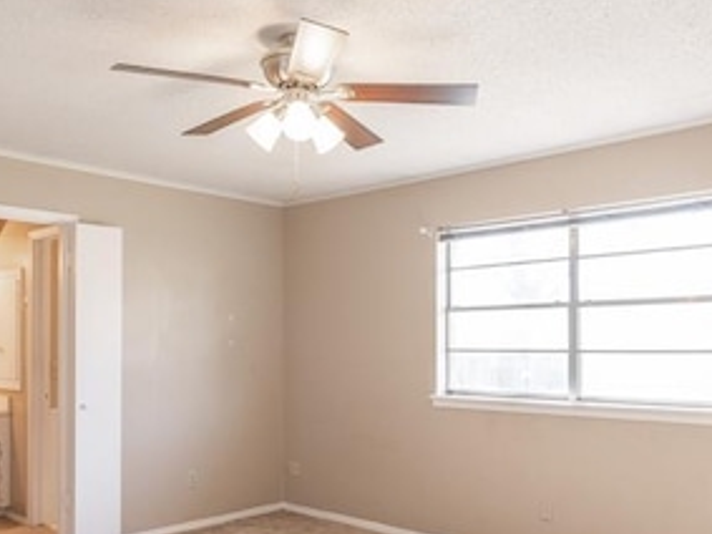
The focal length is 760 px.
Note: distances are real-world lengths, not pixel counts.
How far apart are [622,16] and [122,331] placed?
3728mm

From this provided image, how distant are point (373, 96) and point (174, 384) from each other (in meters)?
3.39

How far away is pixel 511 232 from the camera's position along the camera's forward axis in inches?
194

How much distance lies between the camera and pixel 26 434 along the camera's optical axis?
5757 millimetres

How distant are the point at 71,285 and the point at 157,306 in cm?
67

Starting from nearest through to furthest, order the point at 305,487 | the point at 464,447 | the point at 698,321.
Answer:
the point at 698,321 < the point at 464,447 < the point at 305,487

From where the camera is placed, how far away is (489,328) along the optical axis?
5.00 meters

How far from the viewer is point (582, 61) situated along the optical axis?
319 centimetres

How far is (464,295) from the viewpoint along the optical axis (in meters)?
5.14

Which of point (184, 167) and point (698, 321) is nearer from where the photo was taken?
point (698, 321)

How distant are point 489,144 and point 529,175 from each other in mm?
434

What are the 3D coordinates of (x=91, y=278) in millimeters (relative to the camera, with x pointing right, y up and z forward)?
(-1730, -83, 4950)

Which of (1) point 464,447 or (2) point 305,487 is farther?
(2) point 305,487

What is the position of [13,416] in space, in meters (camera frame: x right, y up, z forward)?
(-2.71, -1.19, 5.91)

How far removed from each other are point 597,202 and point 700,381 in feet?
3.75

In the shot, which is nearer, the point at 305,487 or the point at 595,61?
the point at 595,61

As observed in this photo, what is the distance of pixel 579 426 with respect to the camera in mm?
4388

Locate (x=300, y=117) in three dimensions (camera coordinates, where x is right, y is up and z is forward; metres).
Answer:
(-0.21, 0.55, 2.85)

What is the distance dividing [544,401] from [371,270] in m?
1.64

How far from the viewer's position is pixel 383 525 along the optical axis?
211 inches

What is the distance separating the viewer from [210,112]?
3865mm

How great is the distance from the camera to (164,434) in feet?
17.6

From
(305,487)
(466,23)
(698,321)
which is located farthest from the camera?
(305,487)
